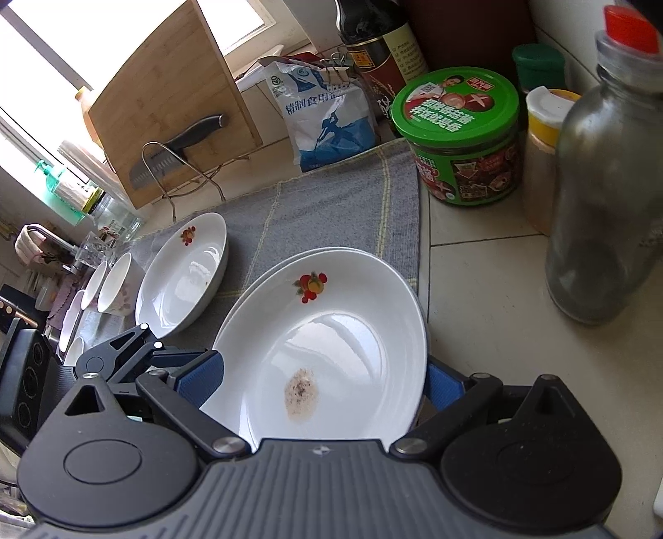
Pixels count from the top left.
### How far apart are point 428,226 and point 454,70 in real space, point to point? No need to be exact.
139 mm

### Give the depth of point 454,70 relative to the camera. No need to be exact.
193 mm

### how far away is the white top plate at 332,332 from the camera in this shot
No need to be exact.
178 mm

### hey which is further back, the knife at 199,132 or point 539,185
the knife at 199,132

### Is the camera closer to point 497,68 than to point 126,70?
yes

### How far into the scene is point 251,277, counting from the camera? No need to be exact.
311 mm

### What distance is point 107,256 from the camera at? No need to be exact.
610 mm

